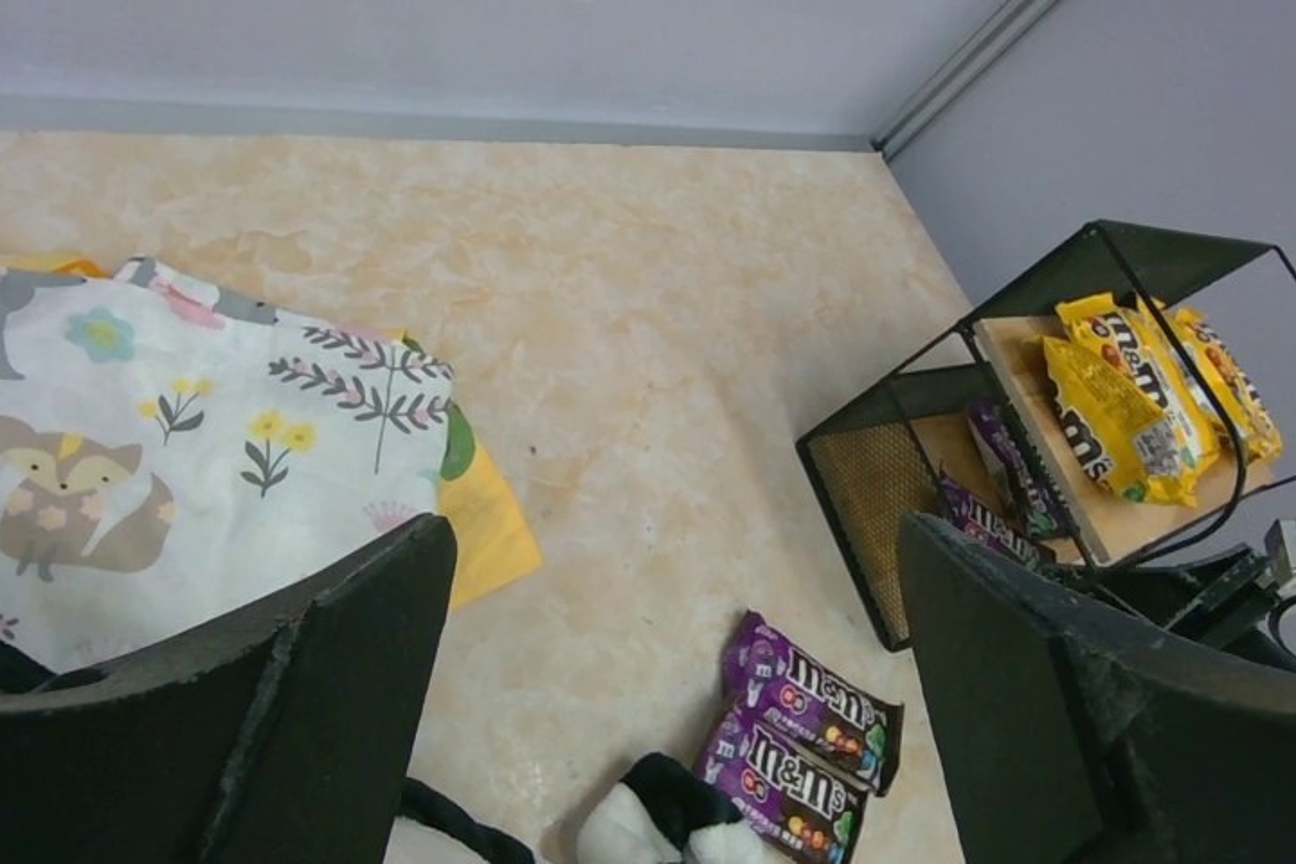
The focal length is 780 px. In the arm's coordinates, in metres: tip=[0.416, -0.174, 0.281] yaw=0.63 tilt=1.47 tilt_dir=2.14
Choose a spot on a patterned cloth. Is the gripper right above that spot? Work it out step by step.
Patterned cloth: at (170, 441)
Spot straight below the gripper: (378, 760)
Offset right in the picture ≈ -0.116 m
Offset up in the picture ≈ 0.111 m
Picture right, in the arm's axes = (cos(yaw), sin(yaw)) = (cos(0.63), sin(0.63)) = (0.808, 0.589)
Picture up, in the arm's axes = (-sin(yaw), cos(yaw)) = (-0.589, 0.808)
Move = offset right × picture right + offset up × picture up = -0.116 × (0.808, 0.589) + 0.111 × (-0.589, 0.808) = (-0.159, 0.021) m
Goal = tip + move = (0.416, -0.174) + (-0.159, 0.021) = (0.257, -0.153) m
Length of the move = √((-0.159)² + 0.021²) = 0.160 m
Lined up (within 0.02 m)? 0.160 ≥ 0.02, so no
